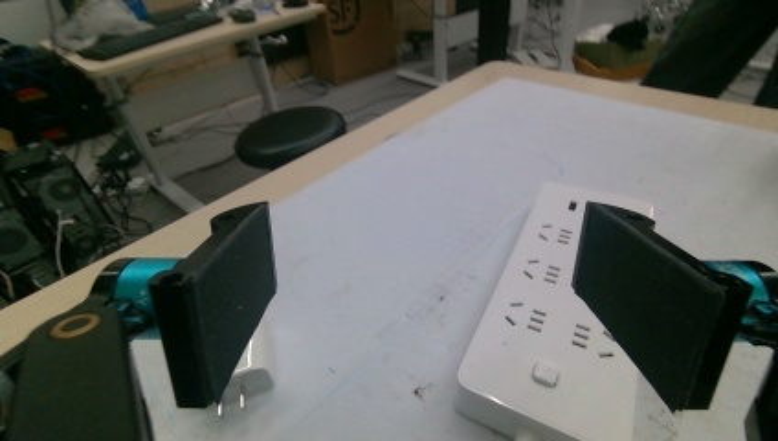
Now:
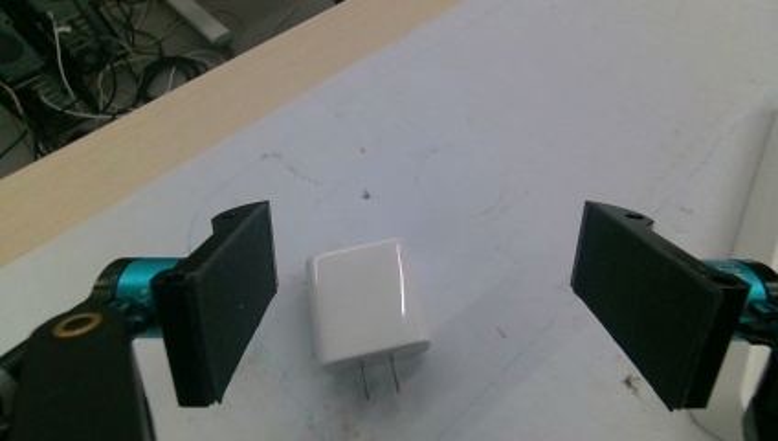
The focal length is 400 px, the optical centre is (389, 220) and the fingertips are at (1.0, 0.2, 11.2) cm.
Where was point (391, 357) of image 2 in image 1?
[243, 389]
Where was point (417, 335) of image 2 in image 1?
[256, 364]
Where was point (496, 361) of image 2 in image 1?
[325, 389]
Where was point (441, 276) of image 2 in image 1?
[295, 338]
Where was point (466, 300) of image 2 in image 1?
[311, 351]
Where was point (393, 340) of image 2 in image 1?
[238, 369]
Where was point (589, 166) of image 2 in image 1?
[410, 257]
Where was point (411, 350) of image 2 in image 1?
[258, 382]
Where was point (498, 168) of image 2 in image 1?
[347, 265]
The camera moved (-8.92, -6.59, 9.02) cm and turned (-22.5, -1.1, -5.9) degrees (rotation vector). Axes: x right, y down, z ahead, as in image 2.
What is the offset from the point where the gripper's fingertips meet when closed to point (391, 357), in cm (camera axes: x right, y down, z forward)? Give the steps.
Same point in image 1: (243, 389)
Lens distortion: small
Without the rotation = (243, 389) rotated by (22.5, 1.1, 5.9) degrees = (254, 209)
Disparity in y = 209 - 357 = -148 px
Pixels from centre = 209 - 220 = -11 px
Depth = (focal length × move down - pixels from centre × move ahead) / disparity = (400 × (-6.59) - (-11) × 9.02) / (-148) = (-2636 - (-99.22)) / (-148) = -2536.78 / (-148) = 17.1 cm
Right of the camera = (x - centre x) × depth / focal length = (391 - 389) × 17.1 / 400 = 0.1 cm
Down from the camera = (y - centre y) × depth / focal length = (357 - 220) × 17.1 / 400 = 5.9 cm
Offset = (right, down, depth) - fingertips = (0.1, 5.9, 17.1) - (1.0, 0.2, 11.2) = (-0.9, 5.7, 5.9) cm
Would closing now pinch that exact spot? no
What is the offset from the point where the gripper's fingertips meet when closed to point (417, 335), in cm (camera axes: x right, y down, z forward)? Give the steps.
Same point in image 1: (256, 364)
Lens distortion: small
Without the rotation = (256, 364) rotated by (22.5, 1.1, 5.9) degrees = (266, 188)
Disparity in x = 266 - 417 = -151 px
Pixels from centre = 266 - 389 = -123 px
Depth = (focal length × move right - pixels from centre × move ahead) / disparity = (400 × (-8.92) - (-123) × 9.02) / (-151) = (-3568 - (-1109.46)) / (-151) = -2458.54 / (-151) = 16.3 cm
Right of the camera = (x - centre x) × depth / focal length = (417 - 389) × 16.3 / 400 = 1.1 cm
Down from the camera = (y - centre y) × depth / focal length = (335 - 220) × 16.3 / 400 = 4.7 cm
Offset = (right, down, depth) - fingertips = (1.1, 4.7, 16.3) - (1.0, 0.2, 11.2) = (0.1, 4.5, 5.1) cm
Would closing now pinch that exact spot? no
